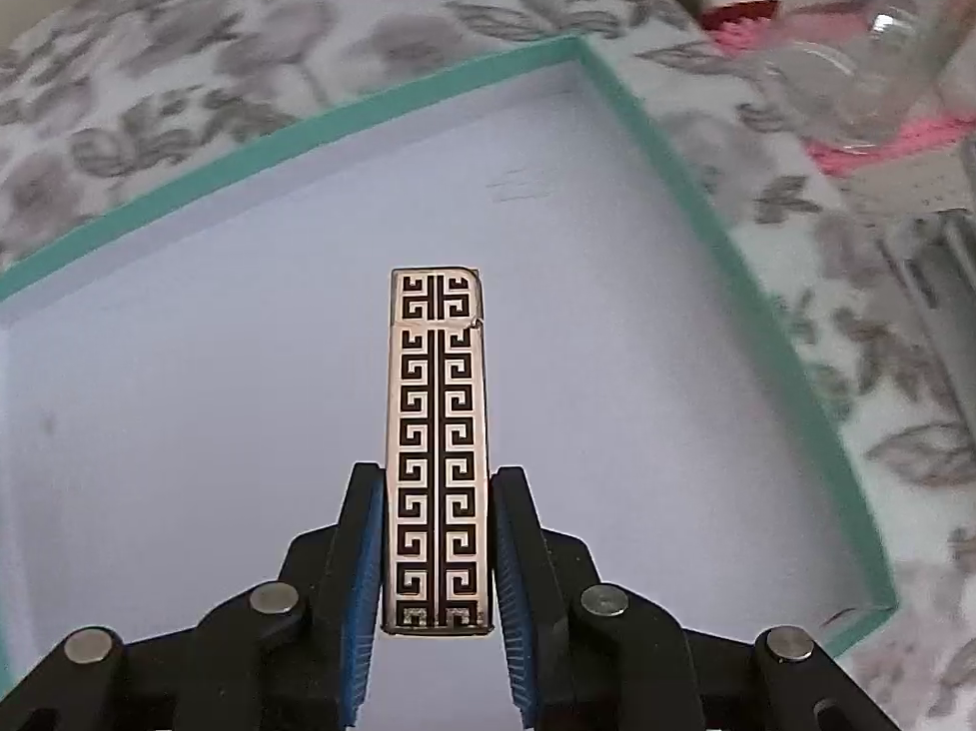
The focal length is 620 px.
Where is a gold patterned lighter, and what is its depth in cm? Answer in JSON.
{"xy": [439, 588], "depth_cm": 10.0}
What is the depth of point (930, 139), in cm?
22.5
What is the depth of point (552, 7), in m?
0.272
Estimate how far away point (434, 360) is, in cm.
12.7
